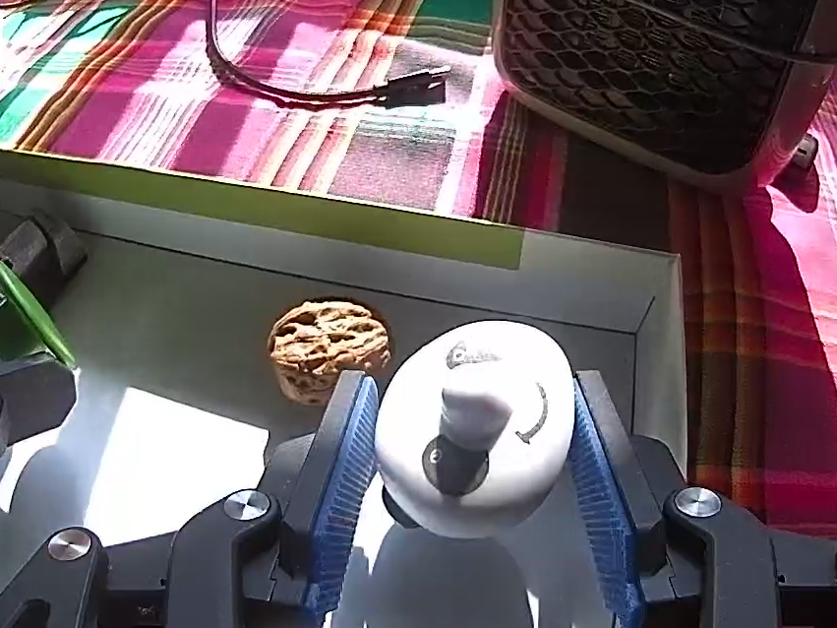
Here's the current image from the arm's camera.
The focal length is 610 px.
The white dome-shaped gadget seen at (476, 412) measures 4 centimeters across.
